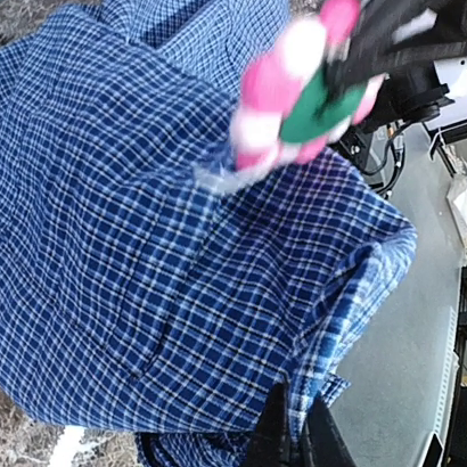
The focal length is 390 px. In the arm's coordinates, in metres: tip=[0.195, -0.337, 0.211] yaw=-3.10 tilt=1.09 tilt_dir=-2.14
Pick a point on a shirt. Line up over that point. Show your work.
Shirt: at (128, 298)
Going straight down, the gripper lands at: (196, 389)
Error right in the picture ≈ -0.014 m
Error up in the picture ≈ 0.032 m
Picture right, in the arm's axes = (cos(yaw), sin(yaw)) = (cos(-3.10), sin(-3.10)) = (-0.999, -0.042)
Picture up, in the arm's axes = (-sin(yaw), cos(yaw)) = (0.042, -0.999)
Move = error right × picture right + error up × picture up = -0.014 × (-0.999, -0.042) + 0.032 × (0.042, -0.999) = (0.015, -0.031) m
Goal = tip + move = (0.195, -0.337) + (0.015, -0.031) = (0.210, -0.368) m
Distance to move = √(0.015² + (-0.031)²) = 0.034 m
Lined up already (within 0.02 m)? 0.034 ≥ 0.02, so no
